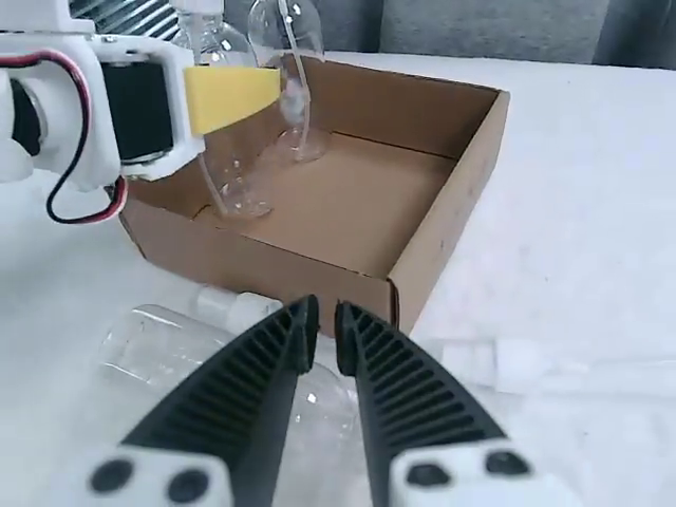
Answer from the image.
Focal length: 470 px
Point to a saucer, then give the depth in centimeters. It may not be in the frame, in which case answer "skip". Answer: skip
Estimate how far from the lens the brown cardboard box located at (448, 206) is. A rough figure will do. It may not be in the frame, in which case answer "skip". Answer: The brown cardboard box located at (448, 206) sits 21 cm from the camera.
